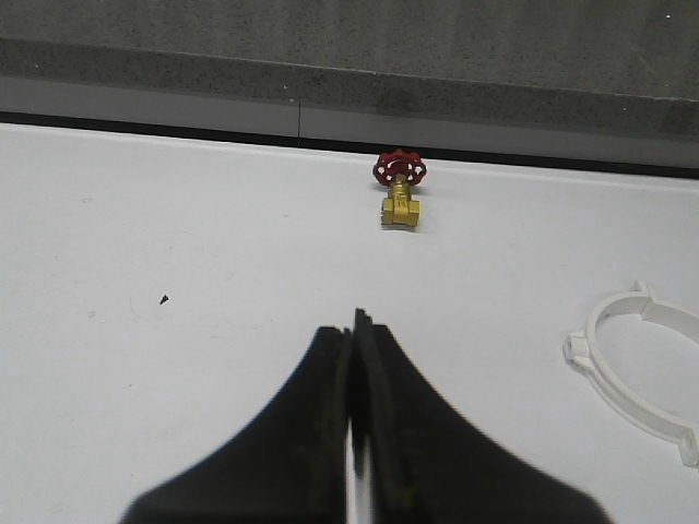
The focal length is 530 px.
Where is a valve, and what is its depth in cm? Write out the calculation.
Position in the image: (399, 169)
Opposite edges: (396, 223), (401, 150)
Size in pixels = sqrt((401 - 396)^2 + (223 - 150)^2) = 73 px
Real size: about 7.2 cm
Depth = focal length * real size / size in pixels = 530 * 7.2 / 73 = 52.3 cm
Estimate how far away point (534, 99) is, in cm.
54.0
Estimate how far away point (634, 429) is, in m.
0.368
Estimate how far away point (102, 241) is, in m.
0.462
